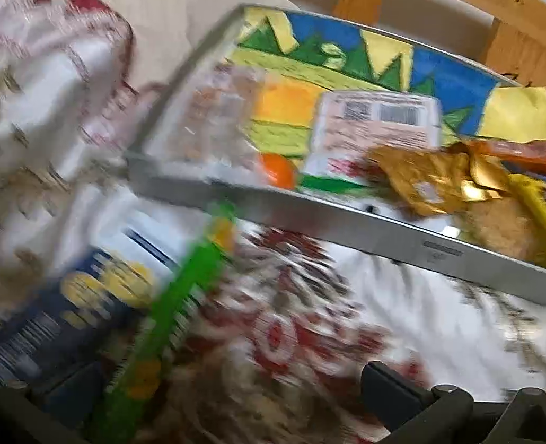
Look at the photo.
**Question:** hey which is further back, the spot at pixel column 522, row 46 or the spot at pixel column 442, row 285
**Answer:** spot at pixel column 522, row 46

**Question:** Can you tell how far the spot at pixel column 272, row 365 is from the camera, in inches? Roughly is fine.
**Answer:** 6

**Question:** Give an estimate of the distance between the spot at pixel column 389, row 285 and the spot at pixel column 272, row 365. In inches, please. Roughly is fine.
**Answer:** 3

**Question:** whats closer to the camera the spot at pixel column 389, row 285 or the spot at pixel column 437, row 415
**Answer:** spot at pixel column 437, row 415

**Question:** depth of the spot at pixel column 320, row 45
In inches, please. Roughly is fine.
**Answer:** 14

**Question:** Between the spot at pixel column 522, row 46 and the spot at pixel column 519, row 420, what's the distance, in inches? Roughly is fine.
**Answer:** 19

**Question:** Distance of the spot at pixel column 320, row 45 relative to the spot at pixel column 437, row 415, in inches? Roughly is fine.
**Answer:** 14

